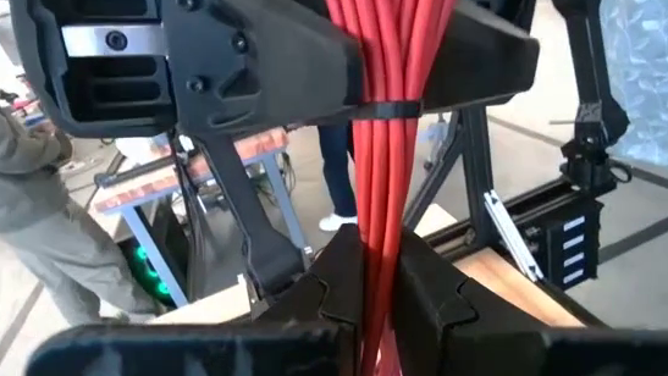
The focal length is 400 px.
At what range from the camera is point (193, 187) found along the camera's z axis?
1579mm

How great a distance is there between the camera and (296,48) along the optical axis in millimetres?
87

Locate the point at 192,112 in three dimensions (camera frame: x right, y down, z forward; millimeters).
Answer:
(-46, -24, 129)

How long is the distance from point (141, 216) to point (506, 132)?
2.603m

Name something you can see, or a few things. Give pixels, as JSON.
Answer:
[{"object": "black tie", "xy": [387, 111]}]

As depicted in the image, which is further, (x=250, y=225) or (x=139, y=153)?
(x=139, y=153)

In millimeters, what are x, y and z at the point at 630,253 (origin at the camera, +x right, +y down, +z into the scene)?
(1294, 285, 1689)

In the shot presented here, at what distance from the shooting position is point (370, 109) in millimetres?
81

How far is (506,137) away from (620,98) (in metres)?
0.795

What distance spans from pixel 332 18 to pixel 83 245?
1.854 m

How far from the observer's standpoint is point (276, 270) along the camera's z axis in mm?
580

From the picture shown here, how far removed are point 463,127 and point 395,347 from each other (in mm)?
548

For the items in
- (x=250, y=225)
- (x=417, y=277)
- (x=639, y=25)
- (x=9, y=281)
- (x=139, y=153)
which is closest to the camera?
(x=417, y=277)

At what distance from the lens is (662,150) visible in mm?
2216

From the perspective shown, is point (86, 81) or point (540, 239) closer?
point (86, 81)

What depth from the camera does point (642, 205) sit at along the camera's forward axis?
1.942m

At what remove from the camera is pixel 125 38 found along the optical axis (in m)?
0.128

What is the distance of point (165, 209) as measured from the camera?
6.394ft
